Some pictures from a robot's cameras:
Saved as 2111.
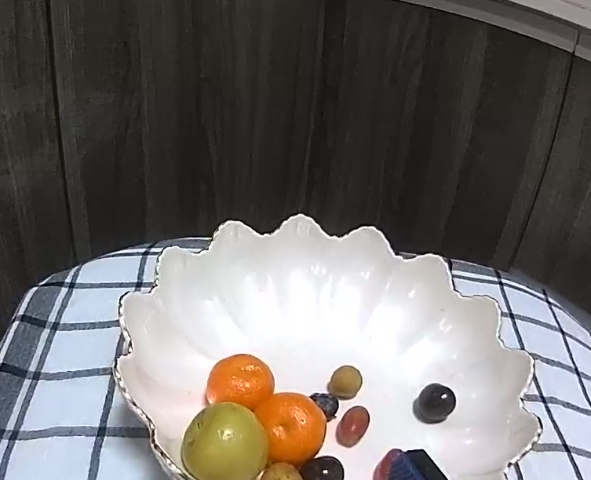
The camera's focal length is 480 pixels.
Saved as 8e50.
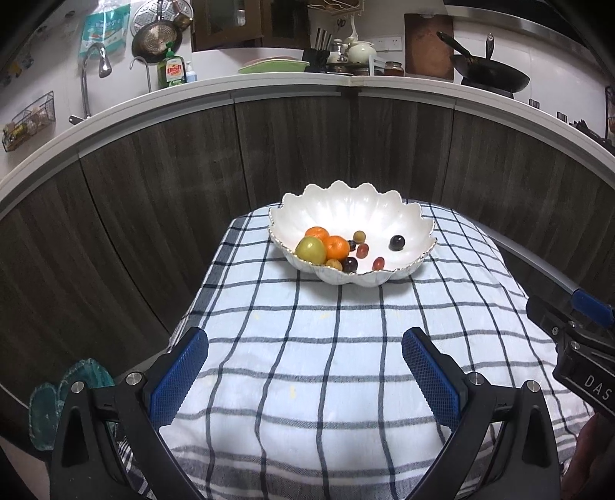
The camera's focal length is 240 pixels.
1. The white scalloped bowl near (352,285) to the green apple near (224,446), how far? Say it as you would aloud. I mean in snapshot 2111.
Twenty-one centimetres
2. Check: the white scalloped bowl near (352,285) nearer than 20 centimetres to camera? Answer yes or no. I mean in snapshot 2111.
No
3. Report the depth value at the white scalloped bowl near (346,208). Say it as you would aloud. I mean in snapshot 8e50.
Forty-eight centimetres
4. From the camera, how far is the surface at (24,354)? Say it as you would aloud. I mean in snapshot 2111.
Thirty-one centimetres
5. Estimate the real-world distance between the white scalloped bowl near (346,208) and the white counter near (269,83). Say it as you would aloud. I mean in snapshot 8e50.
Thirty-nine centimetres
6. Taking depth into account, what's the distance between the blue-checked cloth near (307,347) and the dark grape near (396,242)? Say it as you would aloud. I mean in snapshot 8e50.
Twenty-four centimetres
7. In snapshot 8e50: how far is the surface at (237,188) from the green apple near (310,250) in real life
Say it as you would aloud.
Thirty-nine centimetres
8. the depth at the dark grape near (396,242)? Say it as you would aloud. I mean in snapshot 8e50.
Thirty-nine centimetres
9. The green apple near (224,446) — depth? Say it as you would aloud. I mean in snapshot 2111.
Twenty-three centimetres
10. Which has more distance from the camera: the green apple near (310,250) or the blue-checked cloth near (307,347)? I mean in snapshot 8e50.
The green apple
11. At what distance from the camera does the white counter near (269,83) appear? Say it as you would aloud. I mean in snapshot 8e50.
Forty-eight centimetres
